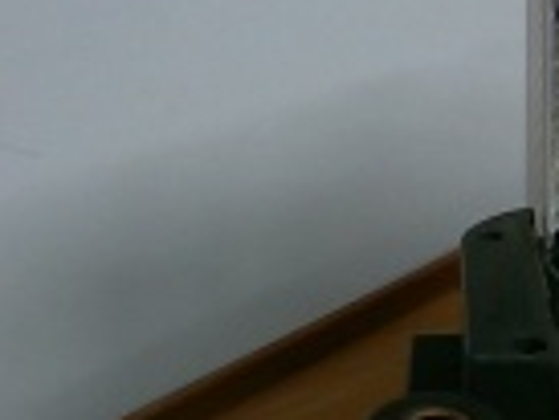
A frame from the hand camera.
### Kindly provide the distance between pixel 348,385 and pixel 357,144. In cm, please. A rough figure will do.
8 cm.

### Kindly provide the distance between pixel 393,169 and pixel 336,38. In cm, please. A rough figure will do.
5 cm.

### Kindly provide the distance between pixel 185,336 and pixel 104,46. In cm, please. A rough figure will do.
10 cm.

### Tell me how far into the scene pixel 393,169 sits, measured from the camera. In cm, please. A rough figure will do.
28 cm.

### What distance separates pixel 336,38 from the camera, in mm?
301 mm.

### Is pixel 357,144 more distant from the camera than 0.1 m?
Yes.

